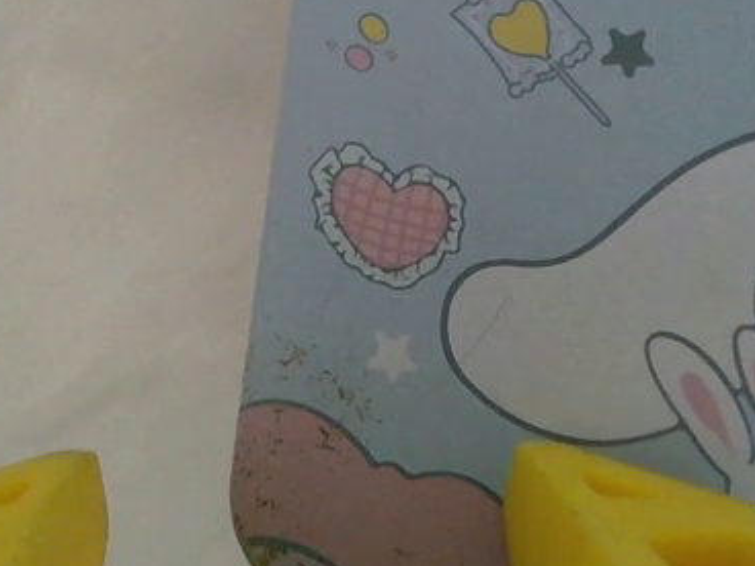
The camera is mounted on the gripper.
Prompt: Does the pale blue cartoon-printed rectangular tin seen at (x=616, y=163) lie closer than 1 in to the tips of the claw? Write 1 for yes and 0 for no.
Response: 0

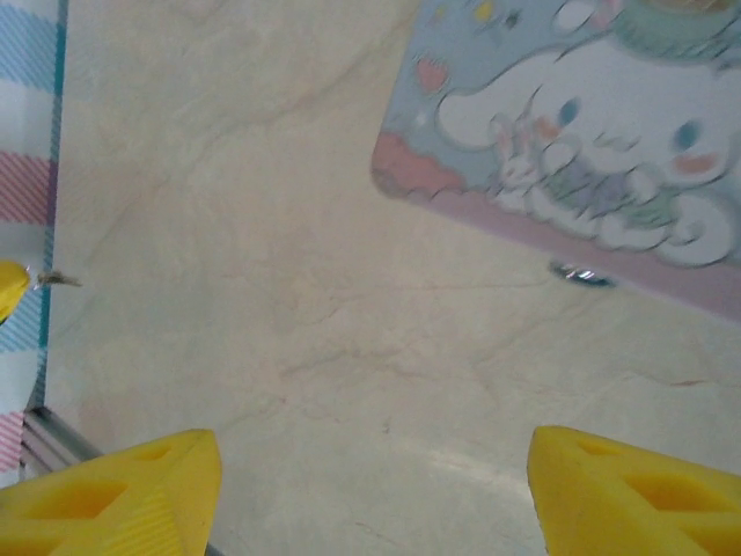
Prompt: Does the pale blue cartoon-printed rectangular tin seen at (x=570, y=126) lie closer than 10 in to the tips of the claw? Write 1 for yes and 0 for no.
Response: 1

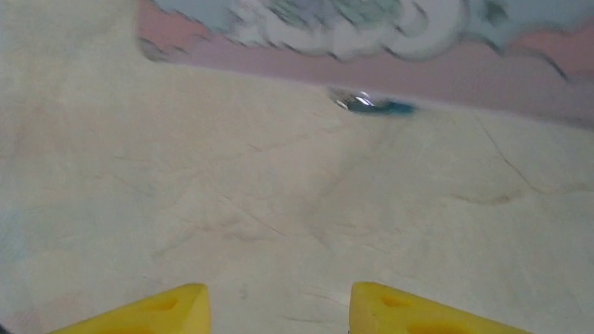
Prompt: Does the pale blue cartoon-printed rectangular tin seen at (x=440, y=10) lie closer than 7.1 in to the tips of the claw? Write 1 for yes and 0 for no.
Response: 1

